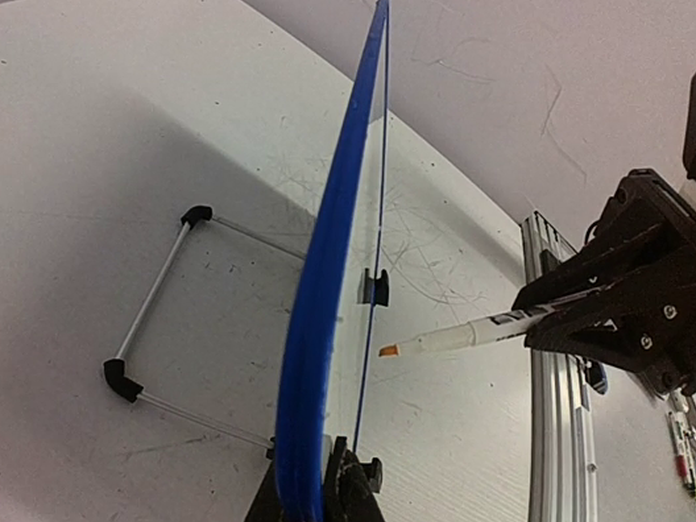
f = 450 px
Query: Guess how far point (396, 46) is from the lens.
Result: It's 66.0 cm away.
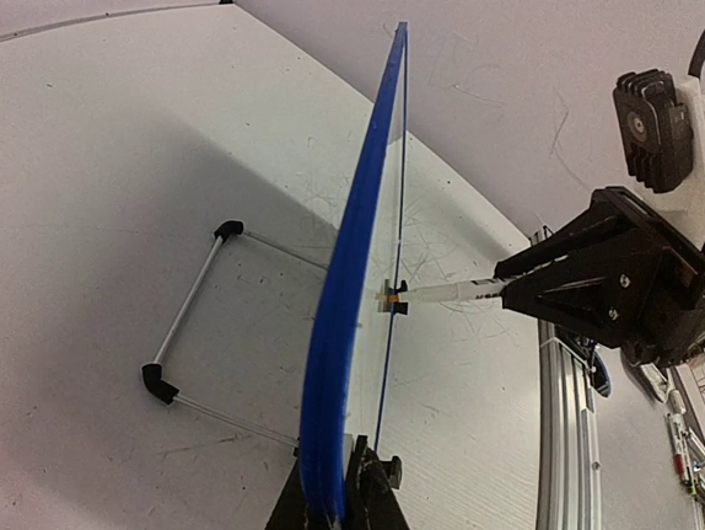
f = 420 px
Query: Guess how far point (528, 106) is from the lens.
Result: It's 63.3 cm away.
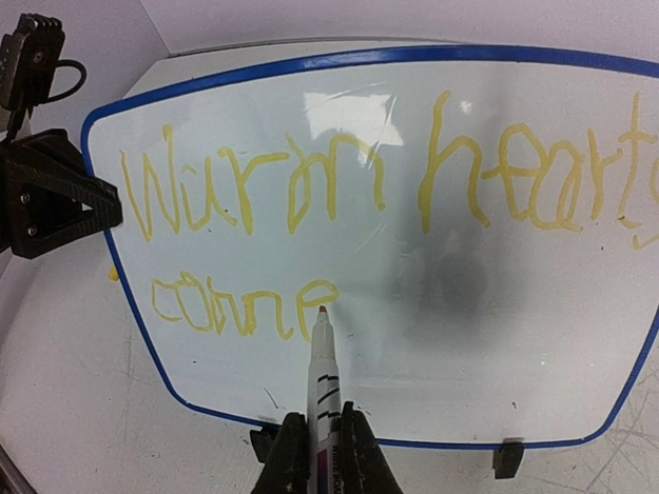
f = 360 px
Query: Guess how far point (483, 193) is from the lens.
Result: It's 12.7 cm away.
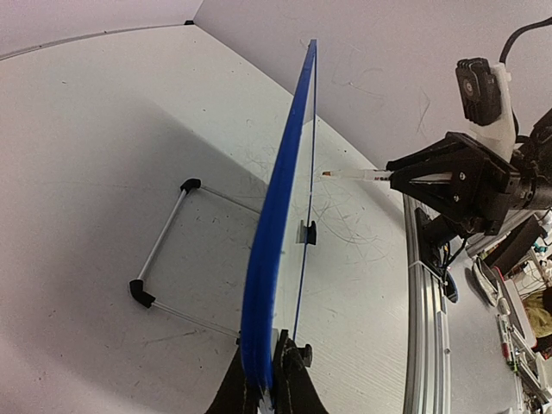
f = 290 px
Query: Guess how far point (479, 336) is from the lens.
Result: It's 50.6 cm away.
